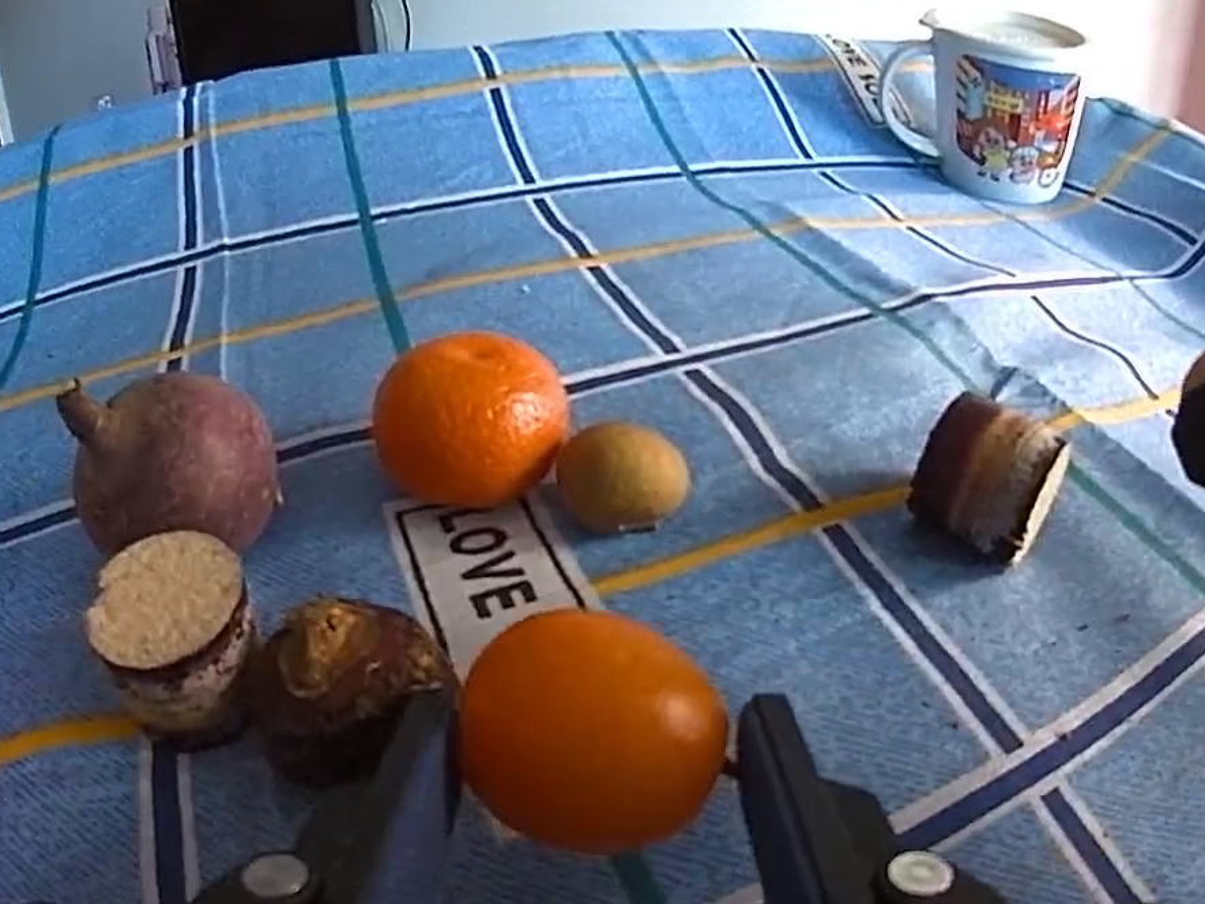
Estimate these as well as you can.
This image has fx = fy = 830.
If I tell someone standing where the camera is to look left of the orange at pixel [587, 733] to find the printed mug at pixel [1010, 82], is that correct advice? Answer: no
If a robot that mixes up left and right were told to grab the one on the left in this view, which of the orange at pixel [587, 733] or the printed mug would it grab? Answer: the printed mug
If a cord tied at the lens exactly reached the orange at pixel [587, 733], would it be too short for the printed mug? Answer: yes
Suppose a laser rangefinder on the camera measures both. Which reflection returns later, the orange at pixel [587, 733] or the printed mug? Answer: the printed mug
If a horizontal line sweeps down the photo from its top edge, which would it touch first, the orange at pixel [587, 733] or the printed mug? Answer: the printed mug
